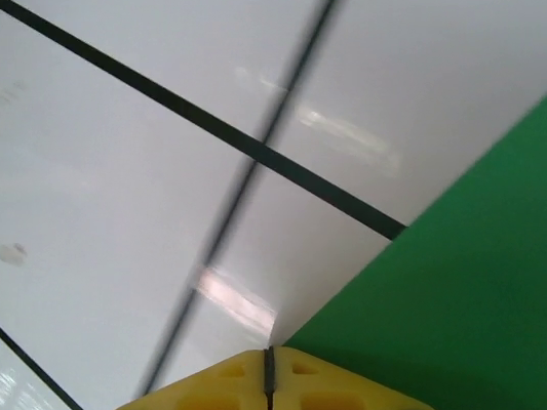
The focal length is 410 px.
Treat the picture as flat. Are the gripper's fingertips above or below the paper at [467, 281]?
Below.
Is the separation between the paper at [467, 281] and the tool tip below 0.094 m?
Yes.
